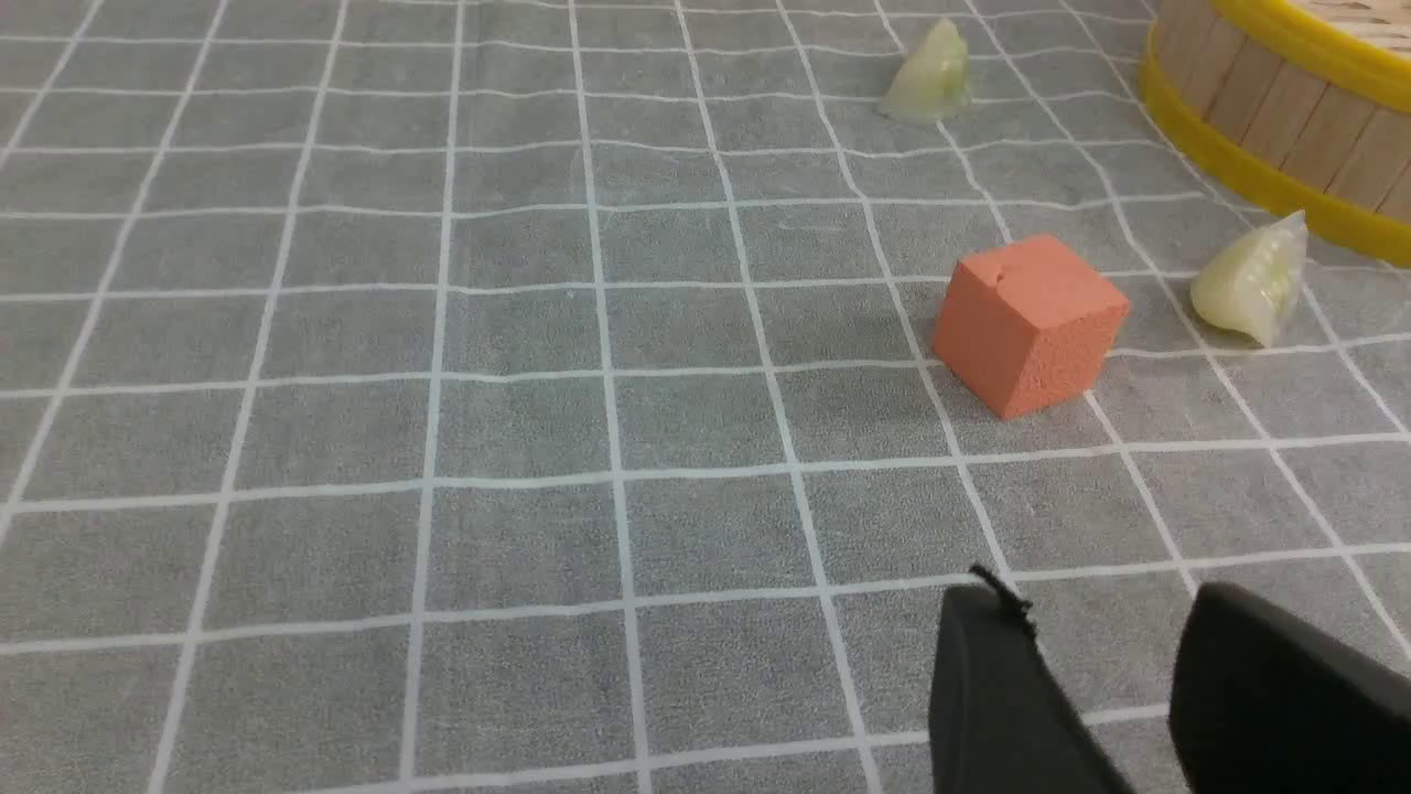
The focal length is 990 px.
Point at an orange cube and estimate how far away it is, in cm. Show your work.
Pixel: (1032, 321)
Endpoints: (957, 265), (1094, 383)
Size in the image = sqrt((1094 - 957)^2 + (383 - 265)^2) = 181 px
Real size ≈ 5.3 cm
Distance = focal length * real size / size in the image = 990 * 5.3 / 181 = 29.0 cm
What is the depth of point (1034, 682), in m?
0.094
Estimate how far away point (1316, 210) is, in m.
0.373
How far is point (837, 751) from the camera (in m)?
0.215
